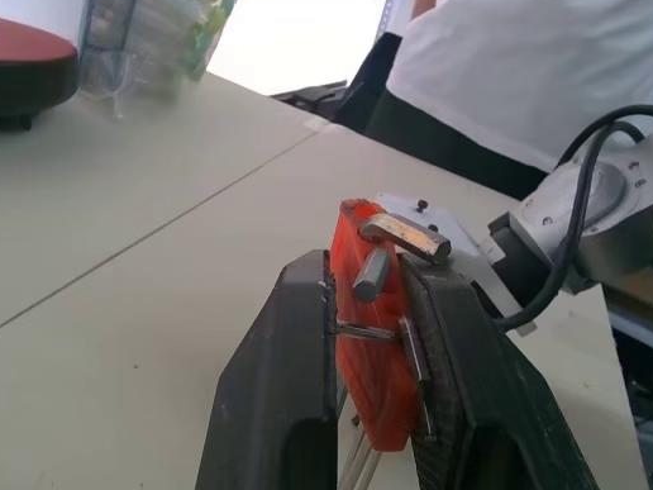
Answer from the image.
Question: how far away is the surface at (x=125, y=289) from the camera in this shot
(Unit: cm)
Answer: 32.3

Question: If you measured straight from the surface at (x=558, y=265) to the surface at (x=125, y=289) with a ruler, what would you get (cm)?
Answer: 25.7

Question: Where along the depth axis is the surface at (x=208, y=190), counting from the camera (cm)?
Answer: 46.9

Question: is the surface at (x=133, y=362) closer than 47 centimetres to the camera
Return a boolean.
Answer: true

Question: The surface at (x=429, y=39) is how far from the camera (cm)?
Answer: 73.9

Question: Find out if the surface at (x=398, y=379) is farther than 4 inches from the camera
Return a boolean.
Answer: false

